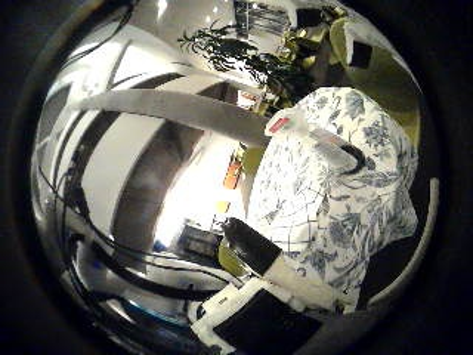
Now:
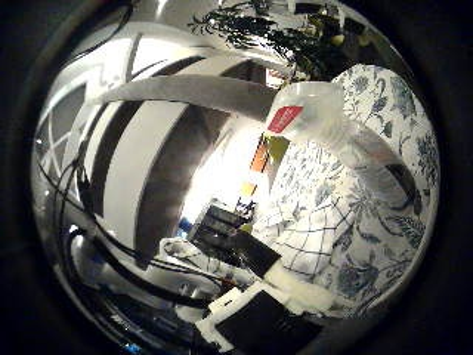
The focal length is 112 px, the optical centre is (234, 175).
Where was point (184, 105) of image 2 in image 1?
[160, 121]
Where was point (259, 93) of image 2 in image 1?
[233, 113]
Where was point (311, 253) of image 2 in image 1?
[301, 225]
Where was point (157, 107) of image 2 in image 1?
[134, 120]
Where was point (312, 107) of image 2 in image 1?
[293, 118]
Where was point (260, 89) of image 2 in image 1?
[235, 109]
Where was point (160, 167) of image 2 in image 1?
[134, 183]
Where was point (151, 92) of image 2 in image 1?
[131, 104]
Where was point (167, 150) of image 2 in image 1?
[142, 165]
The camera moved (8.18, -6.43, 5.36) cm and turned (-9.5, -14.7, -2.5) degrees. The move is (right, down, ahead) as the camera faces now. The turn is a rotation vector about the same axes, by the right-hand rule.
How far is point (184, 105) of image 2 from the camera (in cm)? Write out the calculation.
Same point in image 1: (160, 121)
Lens distortion: too large to triangulate
Depth ≈ 168.5 cm
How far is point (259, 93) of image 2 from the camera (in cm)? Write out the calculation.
Same point in image 1: (233, 113)
Lens distortion: too large to triangulate
Depth ≈ 139.4 cm
